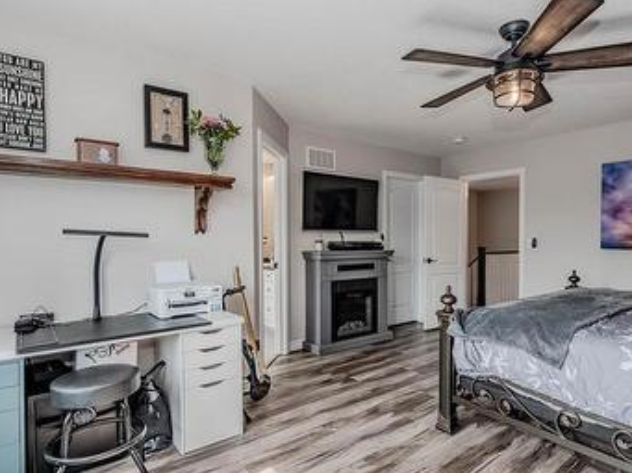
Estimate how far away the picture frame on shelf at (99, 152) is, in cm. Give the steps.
Opposite edges: (75, 150), (119, 152)
Physical size ~ 25.9 cm
Apparent size = sqrt((119 - 75)**2 + (152 - 150)**2) = 44 px
Focal length ~ 390 px
Depth = focal length * physical size / apparent size = 390 * 25.9 / 44 = 229.6 cm
